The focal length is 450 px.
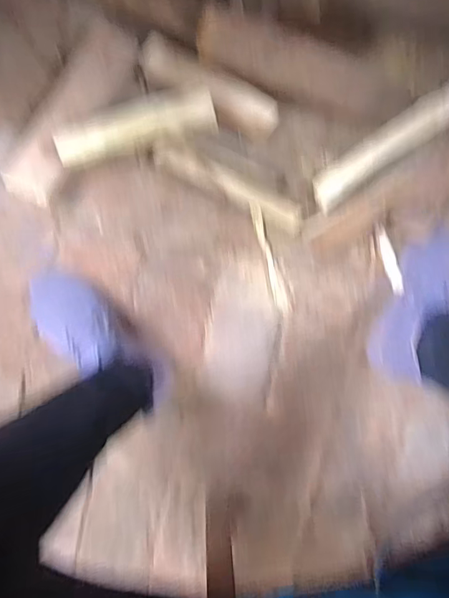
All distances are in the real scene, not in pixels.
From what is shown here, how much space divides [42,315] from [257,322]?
0.30 meters

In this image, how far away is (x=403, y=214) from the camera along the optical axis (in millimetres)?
614

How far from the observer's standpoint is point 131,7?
548mm

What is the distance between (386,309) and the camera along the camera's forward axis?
2.269 ft

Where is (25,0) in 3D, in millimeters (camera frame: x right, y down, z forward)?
(-272, -408, 574)

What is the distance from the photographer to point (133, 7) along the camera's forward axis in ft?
1.80

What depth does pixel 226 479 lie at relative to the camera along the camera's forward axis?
78.8 centimetres

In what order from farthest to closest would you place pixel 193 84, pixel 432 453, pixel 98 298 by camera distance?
1. pixel 432 453
2. pixel 98 298
3. pixel 193 84

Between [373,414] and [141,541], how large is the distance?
414 millimetres

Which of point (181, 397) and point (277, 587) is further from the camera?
point (277, 587)

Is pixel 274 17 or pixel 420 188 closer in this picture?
pixel 274 17

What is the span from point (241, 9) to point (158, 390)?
0.55 meters

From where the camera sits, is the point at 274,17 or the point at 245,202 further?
the point at 245,202

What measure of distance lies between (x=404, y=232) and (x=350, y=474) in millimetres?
404

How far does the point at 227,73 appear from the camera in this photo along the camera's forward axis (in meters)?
0.55

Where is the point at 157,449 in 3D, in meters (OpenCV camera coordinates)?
(-0.099, 0.222, 0.764)

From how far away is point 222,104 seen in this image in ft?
1.91

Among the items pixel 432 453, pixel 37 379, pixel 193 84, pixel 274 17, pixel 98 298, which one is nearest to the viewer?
pixel 274 17

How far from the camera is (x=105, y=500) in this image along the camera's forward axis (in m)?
0.79

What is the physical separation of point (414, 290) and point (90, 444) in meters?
0.47

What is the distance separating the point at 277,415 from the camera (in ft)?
2.49

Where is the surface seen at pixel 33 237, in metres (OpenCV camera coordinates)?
(-0.263, -0.092, 0.645)

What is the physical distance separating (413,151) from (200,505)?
633 millimetres
